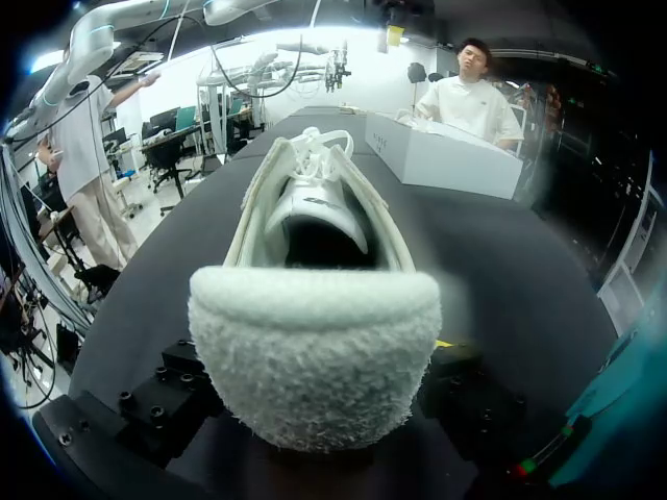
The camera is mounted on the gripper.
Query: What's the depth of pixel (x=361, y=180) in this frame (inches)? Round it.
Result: 4 inches.
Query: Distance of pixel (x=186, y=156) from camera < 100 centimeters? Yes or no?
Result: No.
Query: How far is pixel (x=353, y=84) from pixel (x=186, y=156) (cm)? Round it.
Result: 358 centimeters.
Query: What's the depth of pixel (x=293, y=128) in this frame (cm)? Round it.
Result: 85 centimeters.
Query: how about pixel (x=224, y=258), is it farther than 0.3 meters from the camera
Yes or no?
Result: No.
